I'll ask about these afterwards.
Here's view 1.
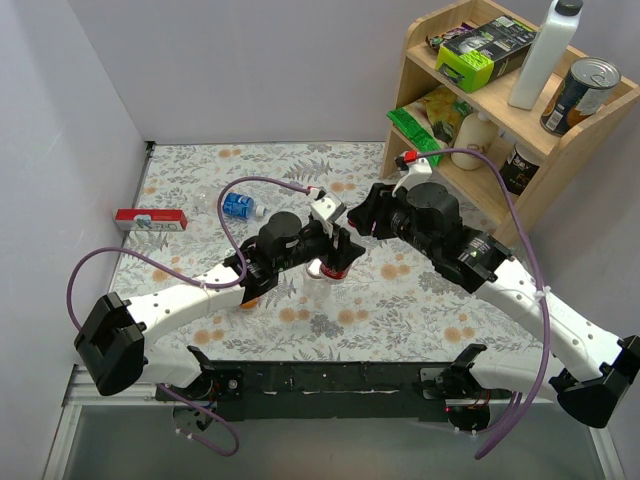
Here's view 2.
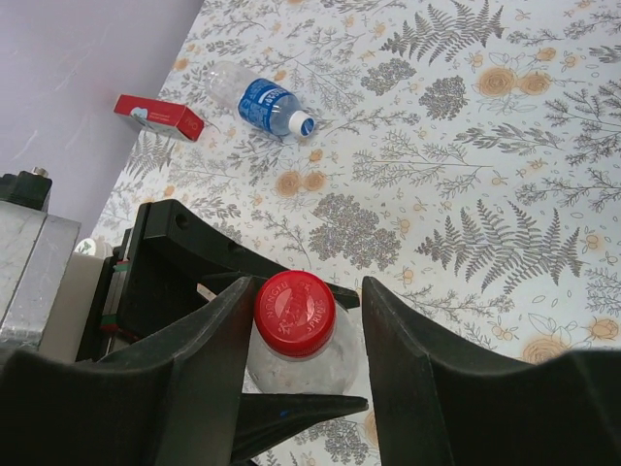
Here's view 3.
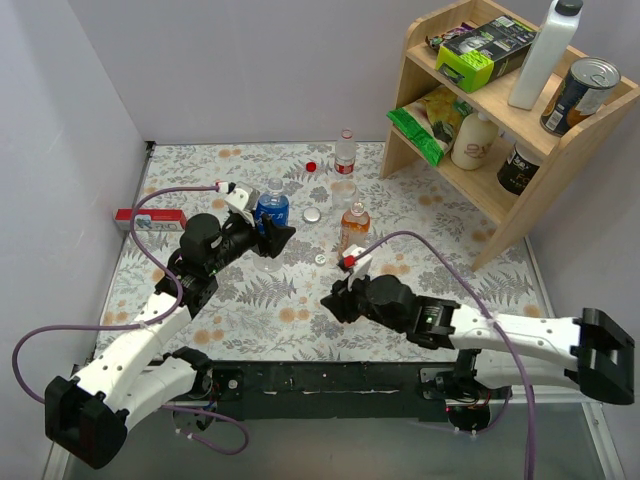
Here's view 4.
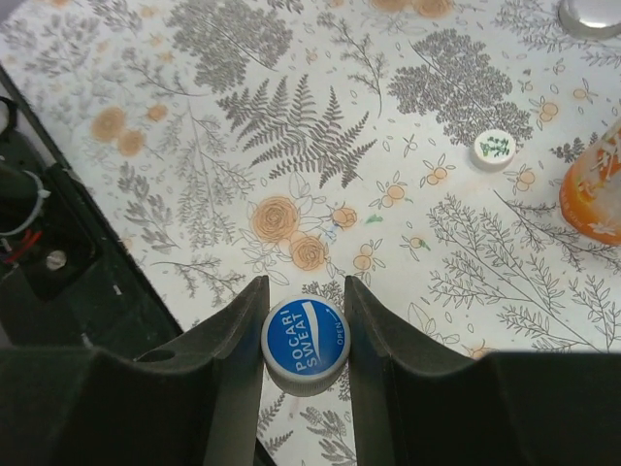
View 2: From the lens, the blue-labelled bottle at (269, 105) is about 0.515 meters away.
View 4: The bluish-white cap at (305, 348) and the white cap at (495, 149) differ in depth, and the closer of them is the bluish-white cap.
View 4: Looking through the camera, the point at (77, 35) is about 0.435 meters away.
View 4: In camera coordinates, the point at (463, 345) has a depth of 0.254 meters.
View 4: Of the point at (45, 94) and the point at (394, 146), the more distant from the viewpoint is the point at (45, 94).
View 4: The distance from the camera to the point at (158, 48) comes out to 0.399 meters.
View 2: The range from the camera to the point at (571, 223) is 0.372 meters.
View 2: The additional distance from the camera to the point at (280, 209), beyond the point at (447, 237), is 0.110 meters.
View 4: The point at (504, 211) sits 0.273 meters from the camera.
